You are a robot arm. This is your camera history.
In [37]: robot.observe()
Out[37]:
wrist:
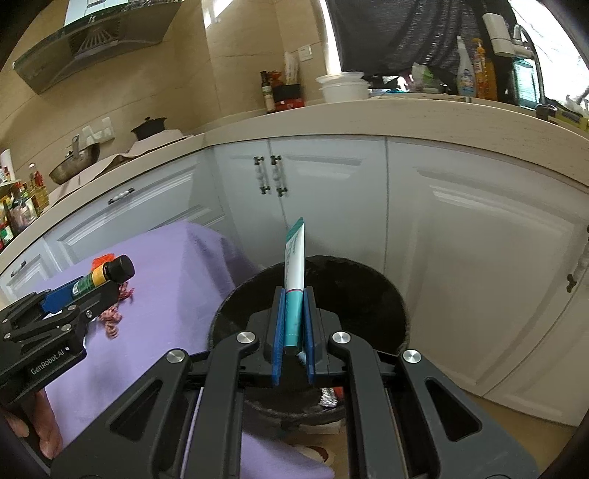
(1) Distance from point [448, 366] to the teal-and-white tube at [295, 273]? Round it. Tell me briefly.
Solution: Roughly 59 cm in a straight line.
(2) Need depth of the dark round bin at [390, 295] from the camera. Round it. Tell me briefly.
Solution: About 30 cm from the camera.
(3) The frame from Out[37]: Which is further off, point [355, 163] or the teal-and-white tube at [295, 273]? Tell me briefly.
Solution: Point [355, 163].
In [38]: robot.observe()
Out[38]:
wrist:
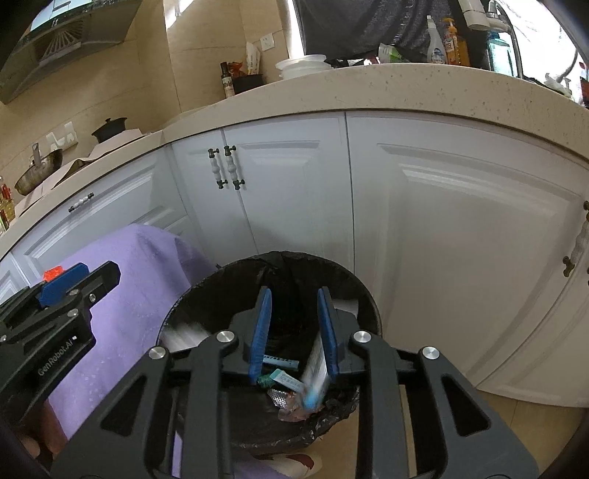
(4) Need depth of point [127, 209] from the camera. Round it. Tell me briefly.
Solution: It's 68 cm away.
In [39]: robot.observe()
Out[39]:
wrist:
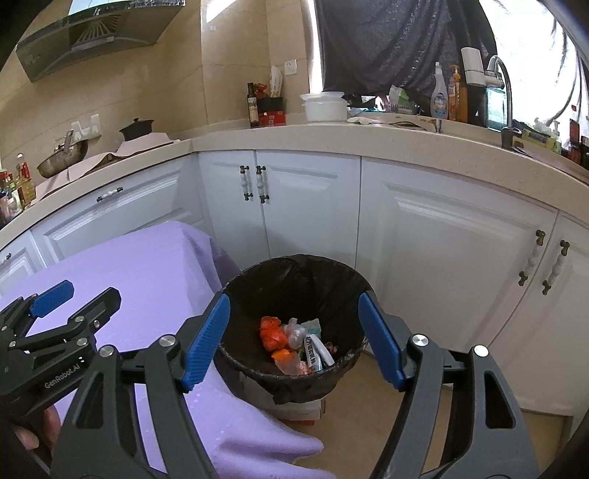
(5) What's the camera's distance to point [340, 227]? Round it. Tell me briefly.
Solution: That's 56 cm.
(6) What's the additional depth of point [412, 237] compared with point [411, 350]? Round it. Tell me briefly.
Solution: Around 36 cm deeper.
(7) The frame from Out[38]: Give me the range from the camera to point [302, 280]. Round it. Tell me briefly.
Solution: The depth is 34 cm.
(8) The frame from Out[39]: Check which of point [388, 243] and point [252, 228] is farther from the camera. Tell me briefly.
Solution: Farther: point [252, 228]
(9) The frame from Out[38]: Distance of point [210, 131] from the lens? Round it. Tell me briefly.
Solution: Around 53 cm.
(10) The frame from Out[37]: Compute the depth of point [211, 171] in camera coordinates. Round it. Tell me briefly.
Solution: About 88 cm from the camera.
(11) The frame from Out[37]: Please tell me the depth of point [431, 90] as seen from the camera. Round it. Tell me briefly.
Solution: Roughly 59 cm.
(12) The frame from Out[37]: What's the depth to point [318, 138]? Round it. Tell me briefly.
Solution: It's 45 cm away.
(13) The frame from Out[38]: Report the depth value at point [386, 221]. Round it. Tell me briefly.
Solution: Point [386, 221] sits about 36 cm away.
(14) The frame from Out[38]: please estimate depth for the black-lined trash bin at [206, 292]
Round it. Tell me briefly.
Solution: Roughly 32 cm from the viewpoint.
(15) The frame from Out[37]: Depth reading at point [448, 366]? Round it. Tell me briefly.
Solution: Looks like 42 cm.
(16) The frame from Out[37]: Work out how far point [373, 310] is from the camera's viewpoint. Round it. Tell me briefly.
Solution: 33 cm or so.
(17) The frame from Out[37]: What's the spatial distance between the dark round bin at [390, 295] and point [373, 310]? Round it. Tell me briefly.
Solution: About 5 cm, straight-line.
